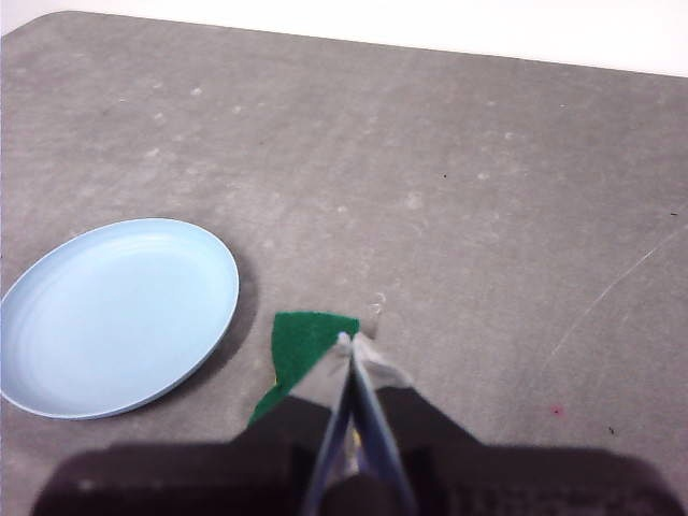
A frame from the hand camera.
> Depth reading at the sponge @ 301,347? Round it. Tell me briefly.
The camera is 14 inches from the sponge @ 301,347.
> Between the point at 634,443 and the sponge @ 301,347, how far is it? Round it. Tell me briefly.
Somewhere around 9 inches.
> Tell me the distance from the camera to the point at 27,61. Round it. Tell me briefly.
30 inches or so.
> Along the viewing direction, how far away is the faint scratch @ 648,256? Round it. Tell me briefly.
The depth is 17 inches.
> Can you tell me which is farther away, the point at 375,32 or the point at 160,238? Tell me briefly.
The point at 375,32 sits farther back.
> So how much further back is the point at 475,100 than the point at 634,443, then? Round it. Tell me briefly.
About 12 inches further away.
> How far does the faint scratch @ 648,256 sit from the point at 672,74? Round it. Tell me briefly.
14 inches or so.
